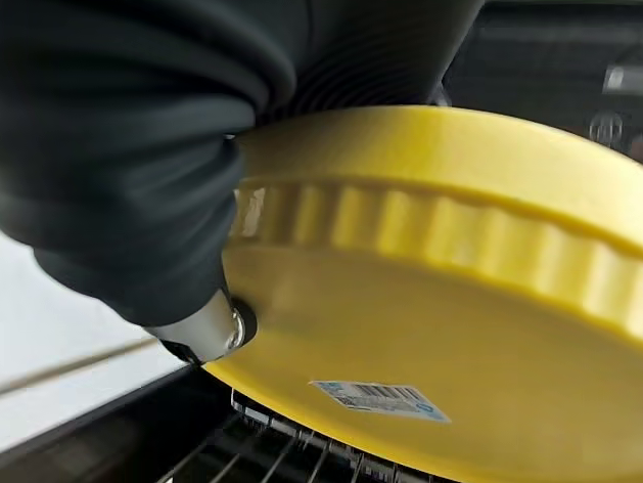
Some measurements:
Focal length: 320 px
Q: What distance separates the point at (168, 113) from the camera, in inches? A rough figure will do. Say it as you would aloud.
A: two inches
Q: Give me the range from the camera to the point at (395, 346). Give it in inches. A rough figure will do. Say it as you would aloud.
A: four inches
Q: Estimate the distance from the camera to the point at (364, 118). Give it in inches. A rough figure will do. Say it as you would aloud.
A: three inches
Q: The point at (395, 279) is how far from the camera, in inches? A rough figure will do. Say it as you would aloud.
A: three inches
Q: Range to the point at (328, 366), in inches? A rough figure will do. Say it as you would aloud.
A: six inches
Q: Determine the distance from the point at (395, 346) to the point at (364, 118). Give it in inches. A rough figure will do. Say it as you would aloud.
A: three inches
